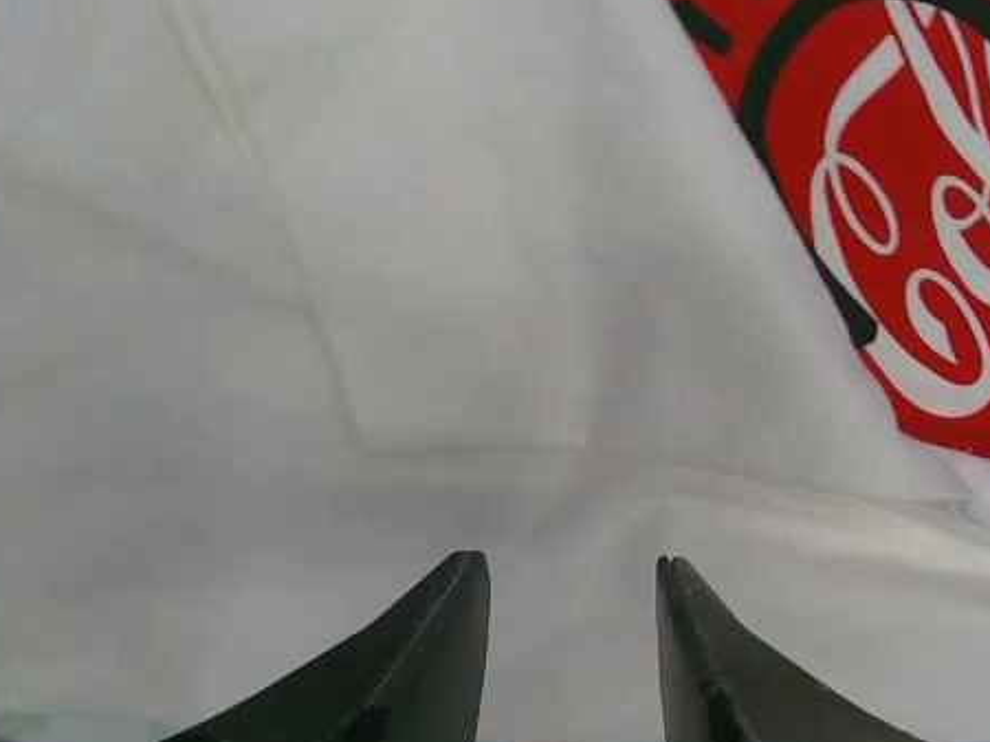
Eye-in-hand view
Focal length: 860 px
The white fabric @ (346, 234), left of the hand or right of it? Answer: Left
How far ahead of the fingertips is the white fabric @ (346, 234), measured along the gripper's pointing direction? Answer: 2.8 inches
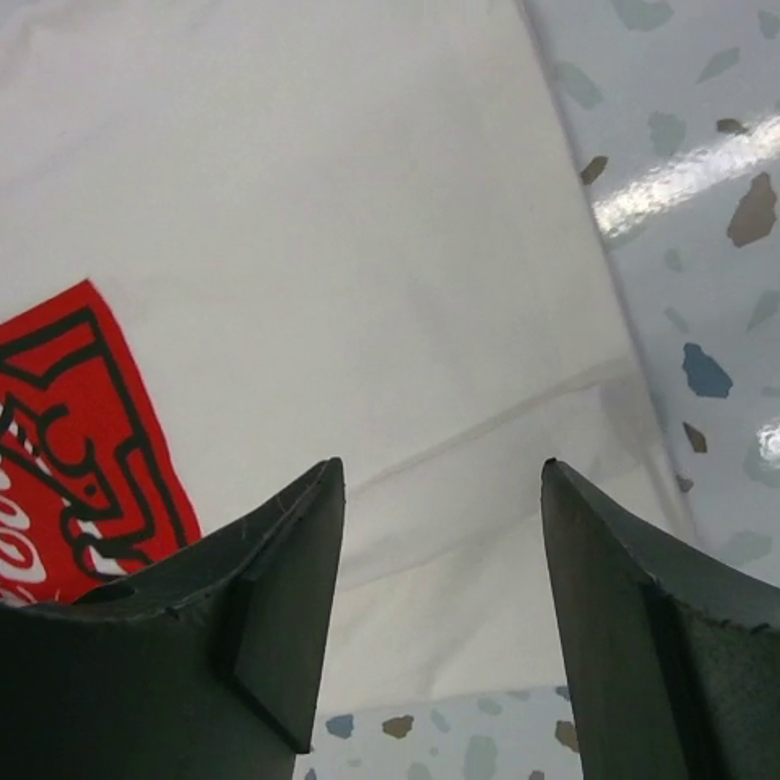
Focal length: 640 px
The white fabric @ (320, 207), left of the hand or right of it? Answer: Left
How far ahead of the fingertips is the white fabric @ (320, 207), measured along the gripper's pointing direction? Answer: 5.4 inches
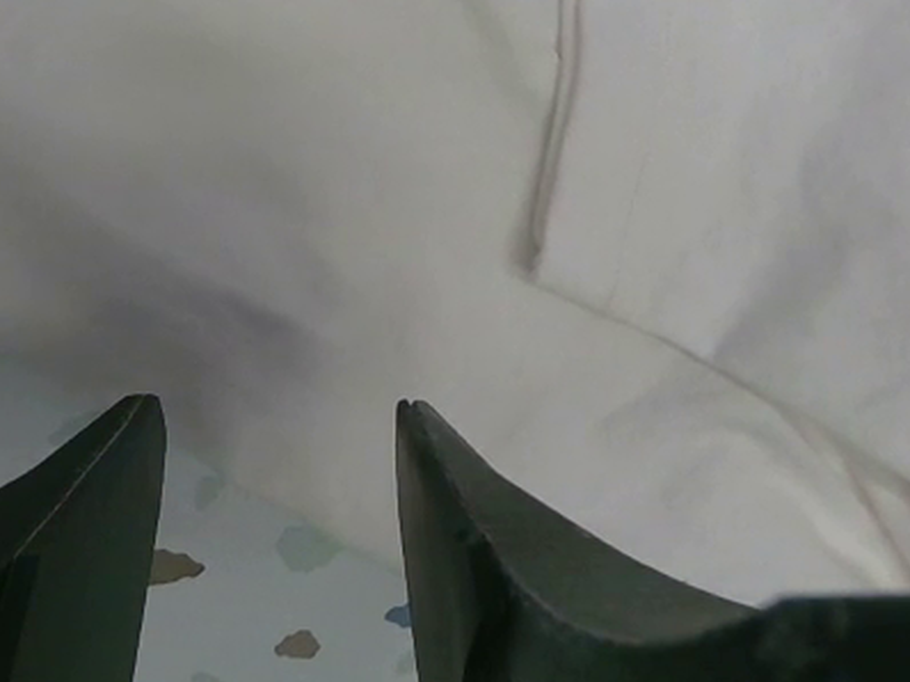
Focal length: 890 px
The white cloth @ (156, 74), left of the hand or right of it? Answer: Left
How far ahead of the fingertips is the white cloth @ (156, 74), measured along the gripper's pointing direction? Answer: 1.9 inches
